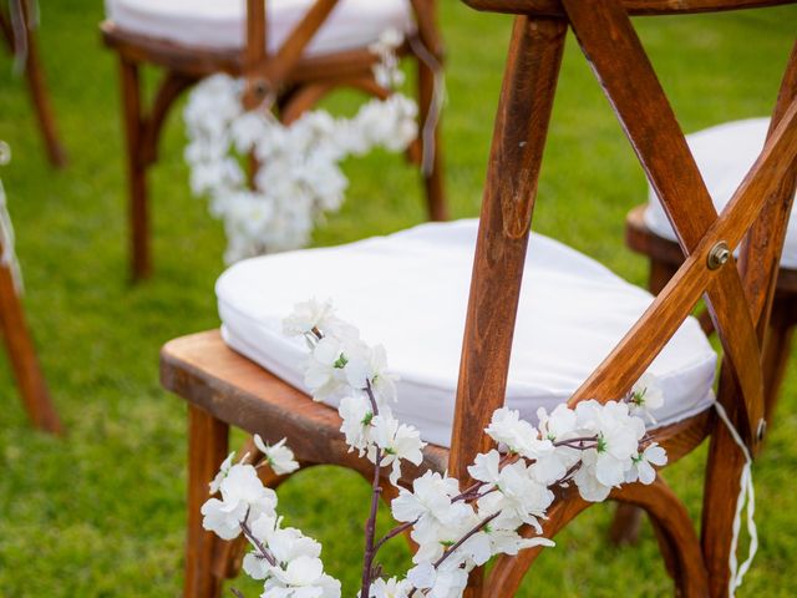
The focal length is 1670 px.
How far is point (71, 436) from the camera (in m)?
2.170
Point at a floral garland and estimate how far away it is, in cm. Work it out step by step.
Pixel: (284, 157)
Opposite edges: (197, 194), (411, 100)
Span in the image = √((411 − 197)² + (194 − 100)²) = 234 px
Actual span ≈ 29.5 cm
Distance from the camera = focal length × actual span / span in the image = 1670 × 29.5 / 234 = 210.5 cm
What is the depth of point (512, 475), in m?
1.299
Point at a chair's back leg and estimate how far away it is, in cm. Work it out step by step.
Pixel: (503, 236)
Opposite edges: (468, 594), (538, 21)
Span in the image = √((538 − 468)² + (594 − 21)²) = 577 px
Actual span ≈ 44.8 cm
Distance from the camera = focal length × actual span / span in the image = 1670 × 44.8 / 577 = 129.7 cm
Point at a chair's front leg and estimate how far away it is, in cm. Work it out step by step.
Pixel: (42, 104)
Opposite edges: (26, 28), (57, 167)
Span in the image = √((57 − 26)² + (167 − 28)²) = 142 px
Actual span ≈ 26.5 cm
Distance from the camera = focal length × actual span / span in the image = 1670 × 26.5 / 142 = 311.7 cm
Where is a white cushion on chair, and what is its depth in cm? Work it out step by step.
Pixel: (432, 322)
Opposite edges: (216, 288), (712, 351)
Span in the image = √((712 − 216)² + (351 − 288)²) = 500 px
Actual span ≈ 44.8 cm
Distance from the camera = focal length × actual span / span in the image = 1670 × 44.8 / 500 = 149.6 cm
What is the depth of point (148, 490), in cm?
204.9
